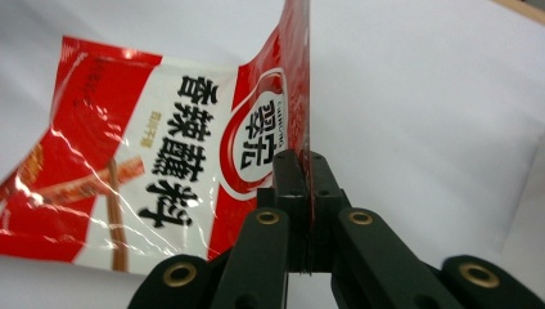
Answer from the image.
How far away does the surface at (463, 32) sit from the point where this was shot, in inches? 10.5 inches.
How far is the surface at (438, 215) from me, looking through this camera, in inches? 6.6 inches.
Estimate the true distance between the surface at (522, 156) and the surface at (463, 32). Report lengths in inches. 5.5 inches.
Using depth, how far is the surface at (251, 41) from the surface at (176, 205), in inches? 5.8 inches.
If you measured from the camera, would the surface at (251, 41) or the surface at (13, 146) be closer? The surface at (13, 146).
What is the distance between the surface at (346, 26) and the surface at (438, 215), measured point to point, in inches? 7.1 inches.
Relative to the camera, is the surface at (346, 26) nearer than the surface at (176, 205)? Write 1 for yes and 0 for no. 0
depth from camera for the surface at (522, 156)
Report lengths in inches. 7.7 inches.
